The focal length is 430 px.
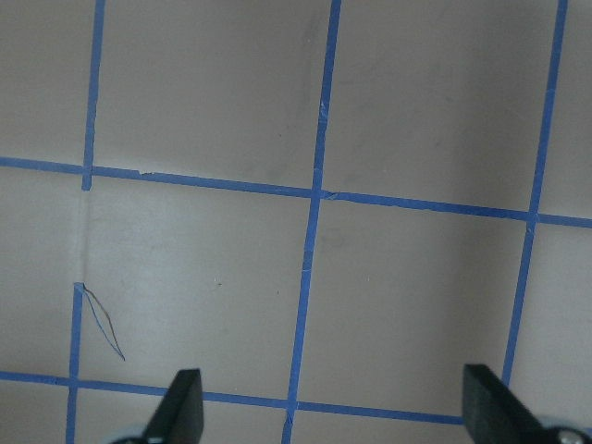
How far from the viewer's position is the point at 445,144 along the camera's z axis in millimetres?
464

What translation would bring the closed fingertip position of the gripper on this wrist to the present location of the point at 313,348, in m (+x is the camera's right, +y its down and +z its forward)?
(0.005, 0.084, 0.324)

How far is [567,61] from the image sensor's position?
1.499ft

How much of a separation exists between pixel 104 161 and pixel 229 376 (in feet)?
0.900

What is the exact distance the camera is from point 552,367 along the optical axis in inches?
19.26

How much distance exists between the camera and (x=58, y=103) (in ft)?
1.494

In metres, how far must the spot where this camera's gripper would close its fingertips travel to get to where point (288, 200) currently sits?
0.319

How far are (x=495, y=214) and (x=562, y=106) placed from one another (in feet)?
0.442

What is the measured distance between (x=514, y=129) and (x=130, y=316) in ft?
1.532

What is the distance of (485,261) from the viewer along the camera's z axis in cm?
47.6

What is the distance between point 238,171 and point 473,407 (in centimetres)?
36.7

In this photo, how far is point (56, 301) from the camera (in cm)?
47.5

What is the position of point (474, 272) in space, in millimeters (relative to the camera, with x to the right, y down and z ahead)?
(196, 56, 478)

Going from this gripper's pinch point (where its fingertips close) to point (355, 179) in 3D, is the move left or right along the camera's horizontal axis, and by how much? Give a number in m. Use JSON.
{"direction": "right", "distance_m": 0.051}

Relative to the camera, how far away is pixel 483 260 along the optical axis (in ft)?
1.562

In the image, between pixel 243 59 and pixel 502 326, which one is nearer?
pixel 243 59

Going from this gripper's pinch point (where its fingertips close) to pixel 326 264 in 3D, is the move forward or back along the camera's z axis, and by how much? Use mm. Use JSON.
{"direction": "forward", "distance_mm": 315}

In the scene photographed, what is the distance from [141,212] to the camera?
1.533 feet

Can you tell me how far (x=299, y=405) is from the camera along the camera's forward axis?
1.608 feet

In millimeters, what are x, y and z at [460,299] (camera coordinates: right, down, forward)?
(181, 86, 480)

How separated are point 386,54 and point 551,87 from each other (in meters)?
0.182

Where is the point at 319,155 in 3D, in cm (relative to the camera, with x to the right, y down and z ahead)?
(2.3, -7.1, 46.4)

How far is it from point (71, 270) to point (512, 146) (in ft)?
1.639

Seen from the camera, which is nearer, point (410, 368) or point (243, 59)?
point (243, 59)
